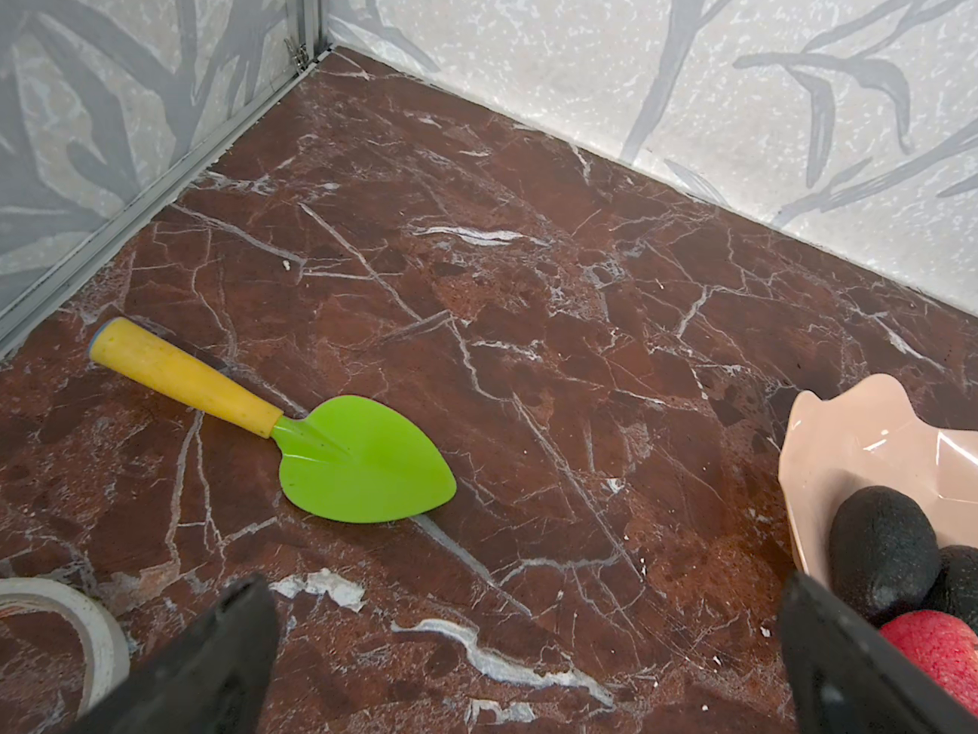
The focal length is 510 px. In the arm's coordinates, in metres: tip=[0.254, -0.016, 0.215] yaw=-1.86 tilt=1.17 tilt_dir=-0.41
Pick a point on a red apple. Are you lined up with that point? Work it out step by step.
Red apple: pixel (932, 636)
Where the gripper would land, going straight down: (395, 703)
Error right in the image ≈ 0.277 m
Error up in the image ≈ 0.026 m
Image right, in the arm's axes = (cos(yaw), sin(yaw)) = (cos(-1.86), sin(-1.86)) = (-0.285, -0.958)
Image up, in the arm's axes = (-sin(yaw), cos(yaw)) = (0.958, -0.285)
Move = error right · image right + error up · image up = 0.277 · (-0.285, -0.958) + 0.026 · (0.958, -0.285) = (-0.054, -0.273) m
New position = tip + move = (0.254, -0.016) + (-0.054, -0.273) = (0.200, -0.289) m
Length of the move = √((-0.054)² + (-0.273)²) = 0.278 m
Lined up (within 0.02 m)? 0.278 ≥ 0.02, so no
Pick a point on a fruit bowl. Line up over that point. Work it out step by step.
Fruit bowl: pixel (856, 441)
Where the gripper would land, going straight down: (395, 703)
Error right in the image ≈ 0.326 m
Error up in the image ≈ 0.156 m
Image right, in the arm's axes = (cos(yaw), sin(yaw)) = (cos(-1.86), sin(-1.86)) = (-0.285, -0.958)
Image up, in the arm's axes = (-sin(yaw), cos(yaw)) = (0.958, -0.285)
Move = error right · image right + error up · image up = 0.326 · (-0.285, -0.958) + 0.156 · (0.958, -0.285) = (0.057, -0.357) m
New position = tip + move = (0.254, -0.016) + (0.057, -0.357) = (0.311, -0.373) m
Length of the move = √(0.057² + (-0.357)²) = 0.362 m
Lined up already (within 0.02 m)? 0.362 ≥ 0.02, so no
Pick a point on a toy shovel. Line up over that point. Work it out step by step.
Toy shovel: pixel (364, 470)
Where the gripper would land, going straight down: (395, 703)
Error right in the image ≈ -0.035 m
Error up in the image ≈ 0.105 m
Image right, in the arm's axes = (cos(yaw), sin(yaw)) = (cos(-1.86), sin(-1.86)) = (-0.285, -0.958)
Image up, in the arm's axes = (-sin(yaw), cos(yaw)) = (0.958, -0.285)
Move = error right · image right + error up · image up = -0.035 · (-0.285, -0.958) + 0.105 · (0.958, -0.285) = (0.111, 0.004) m
New position = tip + move = (0.254, -0.016) + (0.111, 0.004) = (0.365, -0.012) m
Length of the move = √(0.111² + 0.004²) = 0.111 m
Lined up already (within 0.02 m)? 0.111 ≥ 0.02, so no
